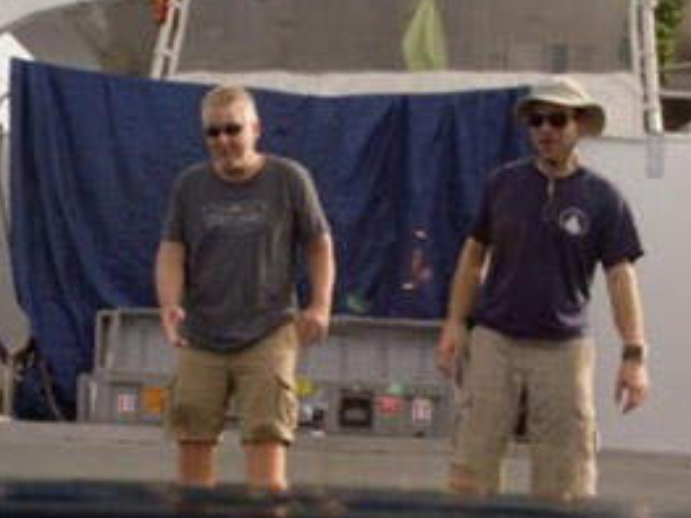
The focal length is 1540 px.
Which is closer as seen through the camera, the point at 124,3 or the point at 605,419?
the point at 605,419

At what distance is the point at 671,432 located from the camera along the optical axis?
29.5ft

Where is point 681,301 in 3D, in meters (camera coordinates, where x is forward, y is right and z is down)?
(9.11, 1.93, 0.25)

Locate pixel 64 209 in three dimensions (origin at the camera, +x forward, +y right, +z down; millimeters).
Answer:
(9286, -1704, -305)

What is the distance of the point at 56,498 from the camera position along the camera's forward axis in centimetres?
497

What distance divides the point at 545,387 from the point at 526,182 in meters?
0.79

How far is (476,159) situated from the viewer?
9313 millimetres

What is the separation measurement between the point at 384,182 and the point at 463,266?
3368 millimetres

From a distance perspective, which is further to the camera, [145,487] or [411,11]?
[411,11]

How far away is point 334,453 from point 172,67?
14.1ft

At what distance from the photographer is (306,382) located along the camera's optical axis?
7.91 metres

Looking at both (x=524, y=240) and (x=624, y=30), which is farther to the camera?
(x=624, y=30)

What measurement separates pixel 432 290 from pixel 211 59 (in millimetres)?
3698

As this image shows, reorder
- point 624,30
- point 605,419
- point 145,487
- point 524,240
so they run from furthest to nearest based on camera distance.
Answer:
point 624,30
point 605,419
point 524,240
point 145,487

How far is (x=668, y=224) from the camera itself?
9160 millimetres

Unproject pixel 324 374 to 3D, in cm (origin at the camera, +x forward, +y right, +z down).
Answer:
(835, -12, 63)

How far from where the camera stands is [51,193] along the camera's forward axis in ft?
30.5

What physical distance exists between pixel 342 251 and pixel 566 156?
3475 millimetres

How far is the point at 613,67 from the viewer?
11633 mm

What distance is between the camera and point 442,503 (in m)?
5.07

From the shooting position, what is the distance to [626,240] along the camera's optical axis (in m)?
5.98

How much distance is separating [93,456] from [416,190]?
9.85 feet

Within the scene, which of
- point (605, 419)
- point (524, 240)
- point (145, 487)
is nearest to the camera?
point (145, 487)
